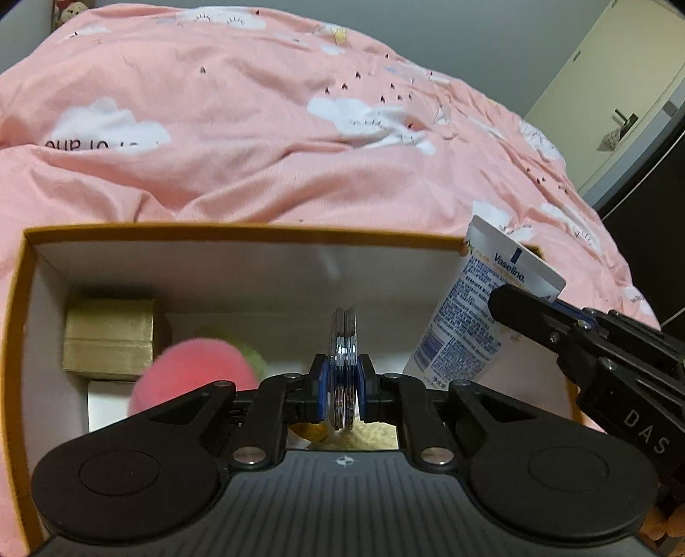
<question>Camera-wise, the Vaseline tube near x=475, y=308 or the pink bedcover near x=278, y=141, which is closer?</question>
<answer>The Vaseline tube.</answer>
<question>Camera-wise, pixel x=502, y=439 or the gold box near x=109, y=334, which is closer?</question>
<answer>Pixel x=502, y=439.</answer>
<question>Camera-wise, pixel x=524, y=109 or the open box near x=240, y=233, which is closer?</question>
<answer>The open box near x=240, y=233.</answer>
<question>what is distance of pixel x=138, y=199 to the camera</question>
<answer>215 millimetres.</answer>
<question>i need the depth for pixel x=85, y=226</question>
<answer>100 millimetres.</answer>
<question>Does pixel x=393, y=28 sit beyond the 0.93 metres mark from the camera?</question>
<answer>Yes.</answer>
